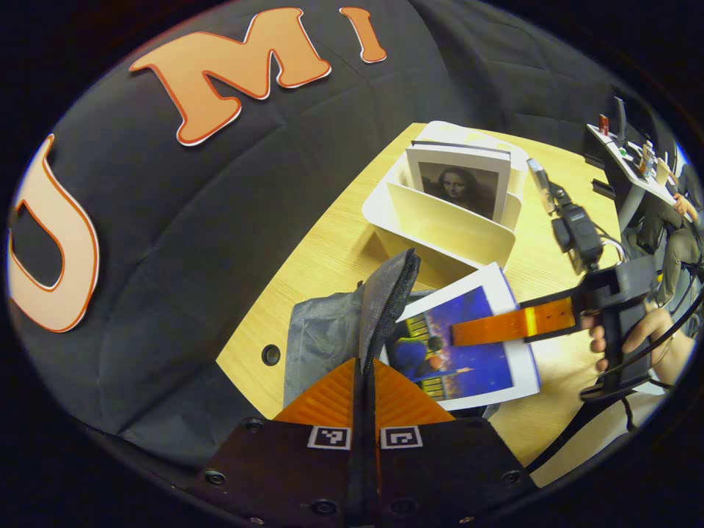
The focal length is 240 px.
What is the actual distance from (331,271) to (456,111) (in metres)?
0.931

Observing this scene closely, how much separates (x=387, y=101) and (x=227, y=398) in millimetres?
1065

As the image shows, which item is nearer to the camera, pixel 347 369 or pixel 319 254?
pixel 347 369

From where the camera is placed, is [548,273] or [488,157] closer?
[488,157]

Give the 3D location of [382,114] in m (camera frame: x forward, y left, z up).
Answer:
(0.557, -0.086, 0.500)

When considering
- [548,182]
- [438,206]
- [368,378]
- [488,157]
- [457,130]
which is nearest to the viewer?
[368,378]

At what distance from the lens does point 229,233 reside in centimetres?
38.3

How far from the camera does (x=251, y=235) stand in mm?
429

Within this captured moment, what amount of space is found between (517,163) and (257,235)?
0.545 metres

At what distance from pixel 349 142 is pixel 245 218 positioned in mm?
348

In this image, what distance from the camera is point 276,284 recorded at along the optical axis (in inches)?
20.77

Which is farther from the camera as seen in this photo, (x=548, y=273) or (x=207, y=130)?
(x=548, y=273)

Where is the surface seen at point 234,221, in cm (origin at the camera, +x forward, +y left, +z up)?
(38.0, 21.2, 8.8)

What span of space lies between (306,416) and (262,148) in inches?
17.25

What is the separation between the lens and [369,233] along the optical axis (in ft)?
1.710

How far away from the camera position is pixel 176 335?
13.77 inches

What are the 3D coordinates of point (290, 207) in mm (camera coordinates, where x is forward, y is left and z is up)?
(489, 134, 140)

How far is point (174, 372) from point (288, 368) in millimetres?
288

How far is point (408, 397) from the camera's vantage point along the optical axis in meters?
0.091

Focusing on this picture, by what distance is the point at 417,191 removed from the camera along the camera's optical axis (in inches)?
12.65

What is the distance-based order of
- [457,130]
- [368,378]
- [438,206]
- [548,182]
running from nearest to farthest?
[368,378]
[548,182]
[438,206]
[457,130]

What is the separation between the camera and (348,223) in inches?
21.86

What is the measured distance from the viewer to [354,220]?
1.817ft
